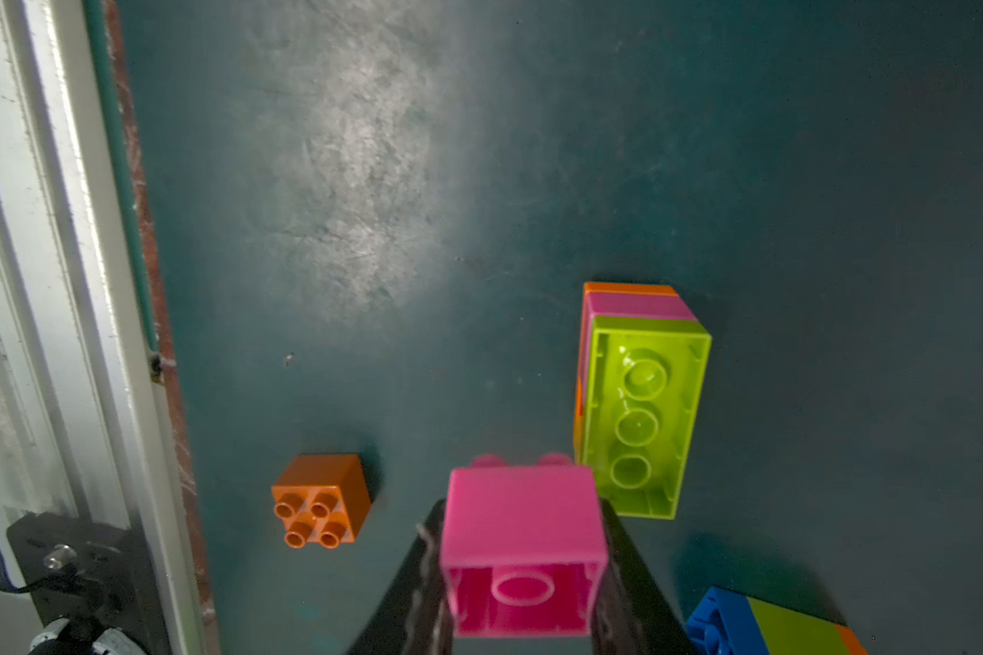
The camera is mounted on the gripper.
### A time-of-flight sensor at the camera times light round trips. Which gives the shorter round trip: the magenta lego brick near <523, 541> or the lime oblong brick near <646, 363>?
the magenta lego brick

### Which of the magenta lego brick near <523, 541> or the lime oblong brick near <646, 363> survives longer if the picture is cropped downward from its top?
the magenta lego brick

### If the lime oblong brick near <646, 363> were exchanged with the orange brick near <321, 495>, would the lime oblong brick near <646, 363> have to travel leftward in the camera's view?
yes

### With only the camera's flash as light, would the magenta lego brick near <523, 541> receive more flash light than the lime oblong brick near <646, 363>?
yes

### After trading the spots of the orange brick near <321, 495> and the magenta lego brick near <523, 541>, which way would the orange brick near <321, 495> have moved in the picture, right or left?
right

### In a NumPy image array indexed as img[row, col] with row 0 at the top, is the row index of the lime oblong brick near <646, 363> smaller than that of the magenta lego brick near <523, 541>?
yes

